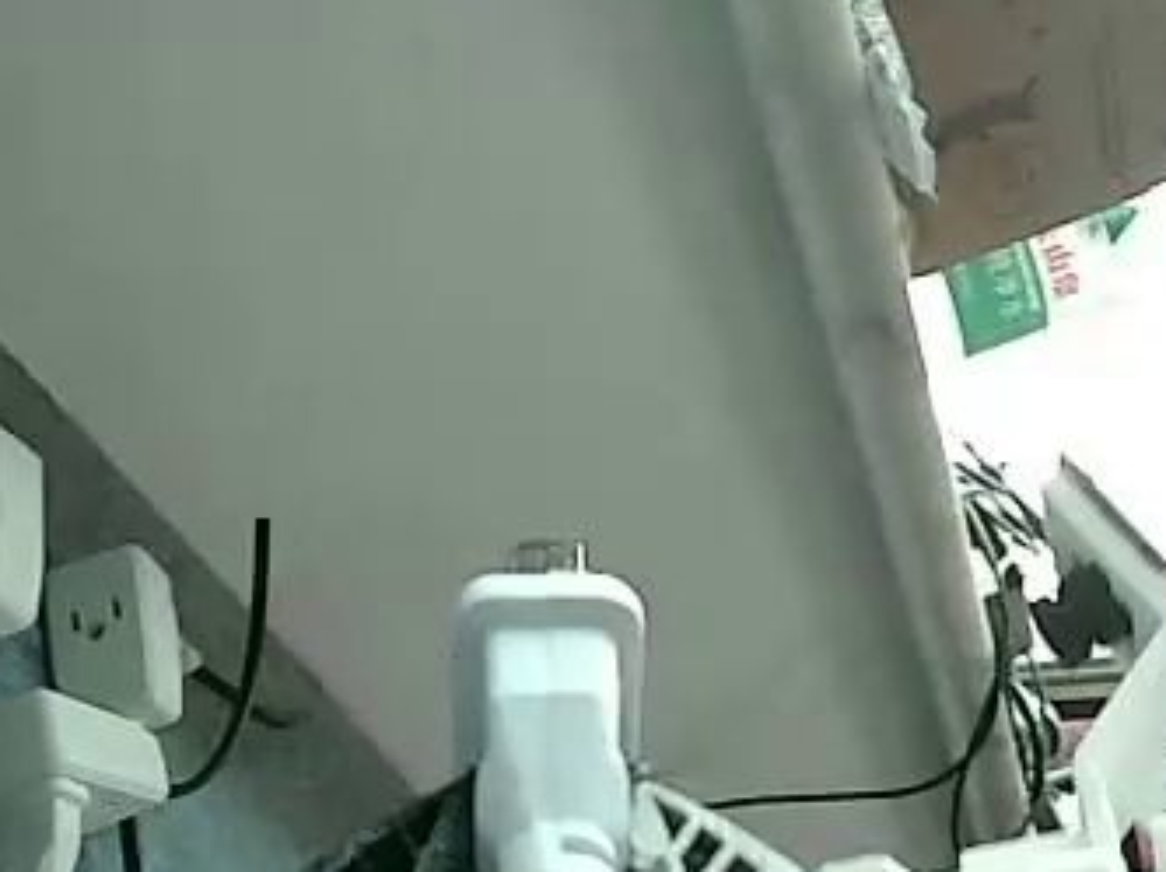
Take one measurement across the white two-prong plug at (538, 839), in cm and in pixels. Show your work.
Physical span ≈ 1.2 cm
Opposite edges: (478, 837), (629, 843)
Apparent span = √((629 - 478)² + (843 - 837)²) = 151 px
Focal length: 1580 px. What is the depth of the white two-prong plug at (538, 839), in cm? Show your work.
Distance from the camera = focal length × physical span / apparent span = 1580 × 1.2 / 151 = 12.6 cm
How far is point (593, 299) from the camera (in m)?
0.516
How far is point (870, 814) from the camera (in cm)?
81.7
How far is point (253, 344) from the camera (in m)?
0.495
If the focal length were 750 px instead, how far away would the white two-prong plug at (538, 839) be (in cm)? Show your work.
Distance from the camera = focal length × physical span / apparent span = 750 × 1.2 / 151 = 6.0 cm
